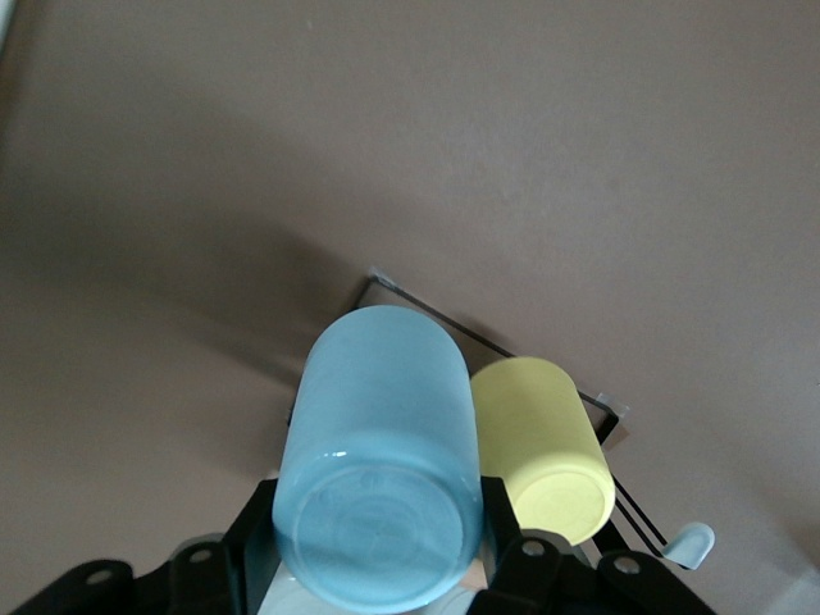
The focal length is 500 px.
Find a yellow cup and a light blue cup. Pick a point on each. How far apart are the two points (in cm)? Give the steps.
Yellow cup: pixel (536, 434), depth ≈ 26.1 cm
Light blue cup: pixel (377, 505), depth ≈ 12.9 cm
Offset across the image ≈ 7.5 cm
Depth offset = 26.1 - 12.9 = 13.2 cm
Straight-line distance = √(offset across the image² + depth offset²) = √(7.5² + 13.2²) = 15.2 cm
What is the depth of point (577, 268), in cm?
36.6
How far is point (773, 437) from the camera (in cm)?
43.2
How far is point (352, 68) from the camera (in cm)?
31.1
